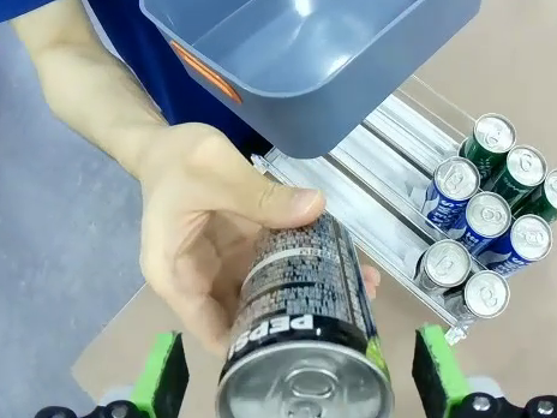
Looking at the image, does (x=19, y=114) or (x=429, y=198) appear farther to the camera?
(x=19, y=114)

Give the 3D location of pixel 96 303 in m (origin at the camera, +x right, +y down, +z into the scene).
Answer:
(-0.719, 0.371, 1.580)

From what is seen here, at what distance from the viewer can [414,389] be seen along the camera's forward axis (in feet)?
1.69

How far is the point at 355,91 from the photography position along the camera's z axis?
0.948 feet

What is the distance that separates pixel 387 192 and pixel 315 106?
13.74 inches

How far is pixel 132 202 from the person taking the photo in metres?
1.69

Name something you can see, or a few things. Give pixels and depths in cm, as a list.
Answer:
- black can (305,345): 10.8 cm

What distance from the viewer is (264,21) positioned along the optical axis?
39.7cm

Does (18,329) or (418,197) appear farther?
(18,329)

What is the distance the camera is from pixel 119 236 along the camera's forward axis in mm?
1651

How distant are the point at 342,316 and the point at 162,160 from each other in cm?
13.8

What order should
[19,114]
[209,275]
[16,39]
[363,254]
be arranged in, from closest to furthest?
[209,275], [363,254], [19,114], [16,39]

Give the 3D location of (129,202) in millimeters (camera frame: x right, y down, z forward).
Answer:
(-607, -26, 1688)

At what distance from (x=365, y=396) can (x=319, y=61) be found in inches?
12.70

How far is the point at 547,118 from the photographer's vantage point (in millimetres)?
586

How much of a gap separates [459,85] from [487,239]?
311 millimetres

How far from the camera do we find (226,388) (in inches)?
4.39

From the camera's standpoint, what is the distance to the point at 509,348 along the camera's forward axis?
50.7cm
